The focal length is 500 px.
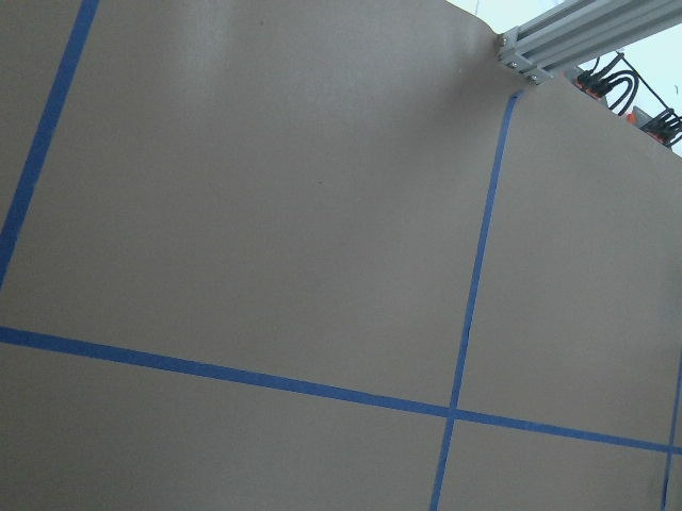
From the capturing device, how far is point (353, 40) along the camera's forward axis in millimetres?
449

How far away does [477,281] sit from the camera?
0.51m

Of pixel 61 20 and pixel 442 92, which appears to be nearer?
pixel 61 20

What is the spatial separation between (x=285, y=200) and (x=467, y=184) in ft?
0.66

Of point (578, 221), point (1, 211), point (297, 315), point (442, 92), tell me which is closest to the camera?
point (1, 211)

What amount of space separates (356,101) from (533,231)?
0.824ft

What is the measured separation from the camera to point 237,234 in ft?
1.30

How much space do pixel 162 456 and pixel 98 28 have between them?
31.3 cm

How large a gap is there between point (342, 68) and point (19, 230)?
0.941 feet

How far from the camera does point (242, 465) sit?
0.39m

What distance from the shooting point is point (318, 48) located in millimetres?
433

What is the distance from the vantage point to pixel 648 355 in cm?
64.7

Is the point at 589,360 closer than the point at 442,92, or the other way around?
the point at 442,92

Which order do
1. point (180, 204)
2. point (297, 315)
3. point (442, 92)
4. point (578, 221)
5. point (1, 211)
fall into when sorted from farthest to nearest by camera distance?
point (578, 221), point (442, 92), point (297, 315), point (180, 204), point (1, 211)

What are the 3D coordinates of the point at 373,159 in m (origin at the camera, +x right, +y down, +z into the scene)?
(0.029, -0.092, 0.457)

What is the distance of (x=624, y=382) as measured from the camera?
62.3 cm

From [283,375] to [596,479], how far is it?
1.415 feet

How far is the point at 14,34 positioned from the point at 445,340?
0.43m

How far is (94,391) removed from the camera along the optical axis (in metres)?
0.34

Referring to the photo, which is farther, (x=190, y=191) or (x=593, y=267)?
(x=593, y=267)

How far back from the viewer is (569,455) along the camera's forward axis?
570 millimetres

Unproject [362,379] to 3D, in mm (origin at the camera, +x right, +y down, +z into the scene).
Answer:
(19, 109, 445)

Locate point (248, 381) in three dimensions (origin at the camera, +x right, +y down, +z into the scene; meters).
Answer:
(-0.074, 0.099, 0.397)
